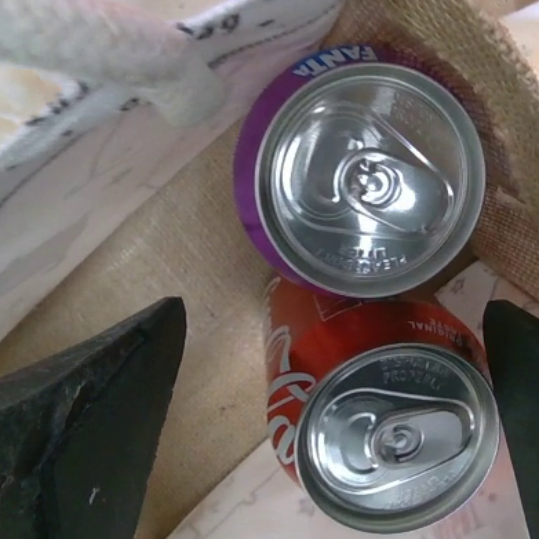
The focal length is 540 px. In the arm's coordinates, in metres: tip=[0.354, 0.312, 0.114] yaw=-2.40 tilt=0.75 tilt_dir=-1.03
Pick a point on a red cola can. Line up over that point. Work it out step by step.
Red cola can: pixel (383, 419)
Where the gripper would land: (335, 301)
Error right in the image ≈ 0.010 m
Error up in the image ≈ -0.025 m
Image right, in the arm's axes = (cos(yaw), sin(yaw)) = (cos(-2.40), sin(-2.40)) = (-0.737, -0.675)
Image up, in the arm's axes = (-sin(yaw), cos(yaw)) = (0.675, -0.737)
Move = error right · image right + error up · image up = 0.010 · (-0.737, -0.675) + (-0.025) · (0.675, -0.737) = (-0.024, 0.012) m
Goal = tip + move = (0.354, 0.312) + (-0.024, 0.012) = (0.330, 0.324) m
Length of the move = √((-0.024)² + 0.012²) = 0.027 m
Already lined up (within 0.02 m)? 0.027 ≥ 0.02, so no
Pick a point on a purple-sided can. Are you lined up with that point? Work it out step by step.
Purple-sided can: pixel (359, 164)
Where the gripper would land: (335, 301)
Error right in the image ≈ 0.001 m
Error up in the image ≈ 0.038 m
Image right, in the arm's axes = (cos(yaw), sin(yaw)) = (cos(-2.40), sin(-2.40)) = (-0.737, -0.675)
Image up, in the arm's axes = (-sin(yaw), cos(yaw)) = (0.675, -0.737)
Move = error right · image right + error up · image up = 0.001 · (-0.737, -0.675) + 0.038 · (0.675, -0.737) = (0.025, -0.029) m
Goal = tip + move = (0.354, 0.312) + (0.025, -0.029) = (0.379, 0.283) m
Length of the move = √(0.025² + (-0.029)²) = 0.038 m
Lined up (within 0.02 m)? 0.038 ≥ 0.02, so no
